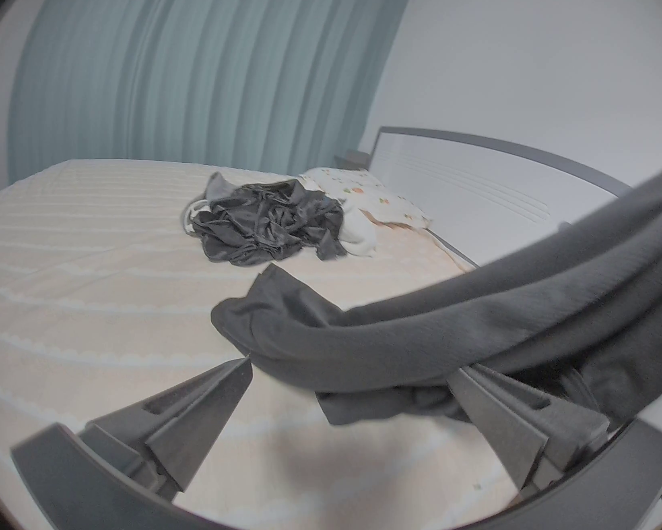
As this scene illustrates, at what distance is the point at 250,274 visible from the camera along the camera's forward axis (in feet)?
1.15

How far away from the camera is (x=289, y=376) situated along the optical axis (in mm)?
186

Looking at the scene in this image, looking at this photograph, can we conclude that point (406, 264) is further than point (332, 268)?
Yes

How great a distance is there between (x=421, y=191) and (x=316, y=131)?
1014mm

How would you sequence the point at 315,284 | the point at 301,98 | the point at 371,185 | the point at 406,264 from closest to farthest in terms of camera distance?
the point at 315,284, the point at 406,264, the point at 371,185, the point at 301,98

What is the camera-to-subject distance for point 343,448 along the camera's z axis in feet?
0.52

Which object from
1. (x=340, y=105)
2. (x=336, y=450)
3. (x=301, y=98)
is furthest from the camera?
(x=340, y=105)

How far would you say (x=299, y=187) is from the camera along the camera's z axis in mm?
455

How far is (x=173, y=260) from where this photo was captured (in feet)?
1.03

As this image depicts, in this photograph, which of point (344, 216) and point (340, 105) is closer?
point (344, 216)

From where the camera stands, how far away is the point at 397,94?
1.05 meters

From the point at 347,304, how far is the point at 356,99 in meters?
1.66

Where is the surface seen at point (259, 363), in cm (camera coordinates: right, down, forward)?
(-7.7, 10.4, 20.5)

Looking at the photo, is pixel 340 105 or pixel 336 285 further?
pixel 340 105

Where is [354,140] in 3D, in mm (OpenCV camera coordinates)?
(178, -1000, 1516)

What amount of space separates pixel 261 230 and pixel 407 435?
0.40 meters

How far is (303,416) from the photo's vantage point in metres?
0.18

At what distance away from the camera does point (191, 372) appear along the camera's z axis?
0.18m

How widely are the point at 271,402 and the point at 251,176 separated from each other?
3.436 ft

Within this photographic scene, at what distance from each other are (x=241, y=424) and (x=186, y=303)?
17.7cm

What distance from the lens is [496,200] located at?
0.55m

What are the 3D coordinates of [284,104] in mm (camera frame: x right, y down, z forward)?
(-337, -1093, 1200)

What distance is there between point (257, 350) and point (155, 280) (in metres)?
0.21
